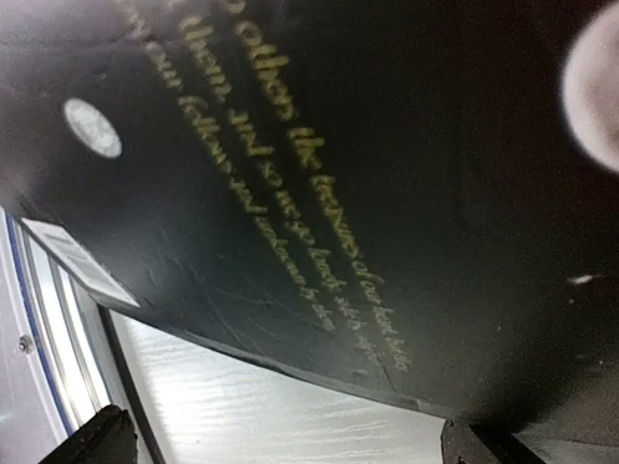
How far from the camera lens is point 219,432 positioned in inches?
5.77

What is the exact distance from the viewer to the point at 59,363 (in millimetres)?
192

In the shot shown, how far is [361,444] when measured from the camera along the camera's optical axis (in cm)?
11.5

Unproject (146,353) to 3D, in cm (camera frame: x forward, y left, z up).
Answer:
(16.5, 6.7, -5.1)

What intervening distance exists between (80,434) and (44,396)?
0.184m

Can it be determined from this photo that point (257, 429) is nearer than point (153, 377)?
Yes

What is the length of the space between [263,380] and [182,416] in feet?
0.171

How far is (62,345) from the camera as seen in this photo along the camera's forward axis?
18.8cm

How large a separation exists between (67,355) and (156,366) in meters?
0.064

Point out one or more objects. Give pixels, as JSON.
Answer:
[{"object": "moon-printed cover", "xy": [402, 138]}]

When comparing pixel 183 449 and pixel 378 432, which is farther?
pixel 183 449

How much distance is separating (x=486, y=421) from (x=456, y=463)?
2.2 centimetres

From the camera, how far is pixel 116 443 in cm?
7.7

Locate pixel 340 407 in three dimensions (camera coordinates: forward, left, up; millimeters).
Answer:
(117, -9, -51)

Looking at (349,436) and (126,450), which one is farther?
(349,436)

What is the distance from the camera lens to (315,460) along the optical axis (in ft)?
0.409

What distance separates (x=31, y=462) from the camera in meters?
0.265

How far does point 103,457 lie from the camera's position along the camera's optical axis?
0.233 ft
